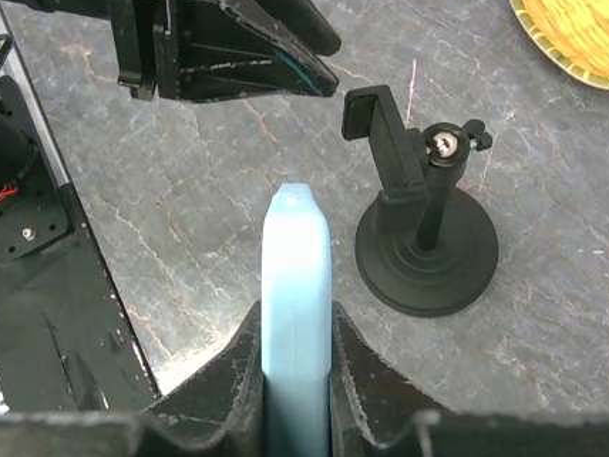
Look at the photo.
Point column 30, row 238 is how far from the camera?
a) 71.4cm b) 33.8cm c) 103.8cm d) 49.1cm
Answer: d
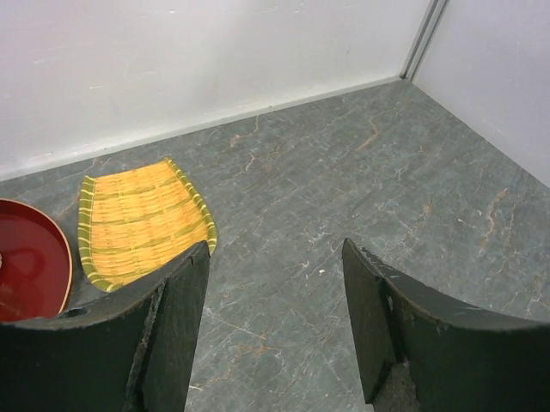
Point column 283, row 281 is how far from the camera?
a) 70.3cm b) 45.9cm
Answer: b
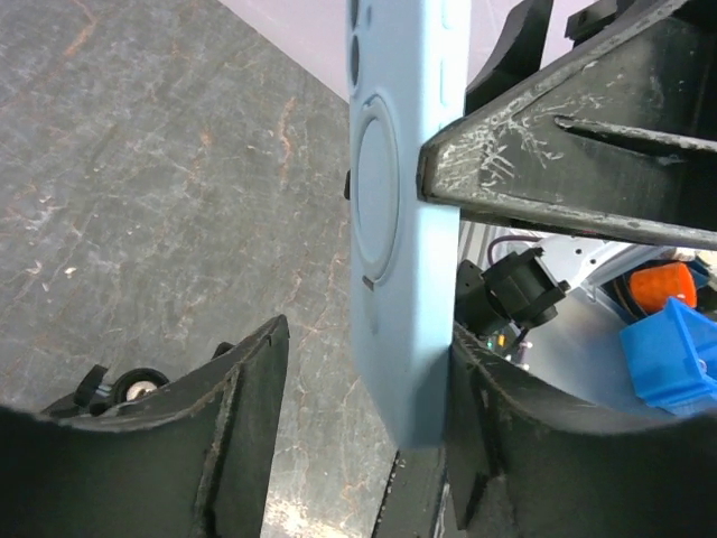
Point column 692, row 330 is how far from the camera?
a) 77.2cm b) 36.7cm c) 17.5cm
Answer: a
